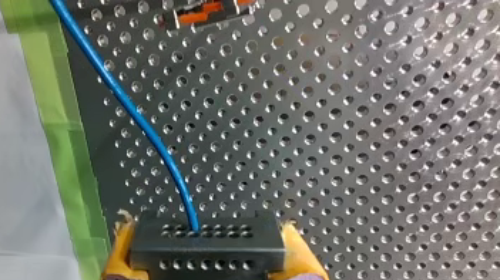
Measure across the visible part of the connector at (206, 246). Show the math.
Actual size ≈ 4.2 cm
Opposite edges: (131, 246), (282, 248)
Size in the image = √((282 − 131)² + (248 − 246)²) = 151 px
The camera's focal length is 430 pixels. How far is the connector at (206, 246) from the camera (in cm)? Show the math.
Depth = focal length × actual size / size in the image = 430 × 4.2 / 151 = 12.0 cm
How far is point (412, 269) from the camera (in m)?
0.392
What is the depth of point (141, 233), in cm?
12.7
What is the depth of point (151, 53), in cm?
34.9
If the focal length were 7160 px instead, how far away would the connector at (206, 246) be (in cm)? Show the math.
Depth = focal length × actual size / size in the image = 7160 × 4.2 / 151 = 199.2 cm
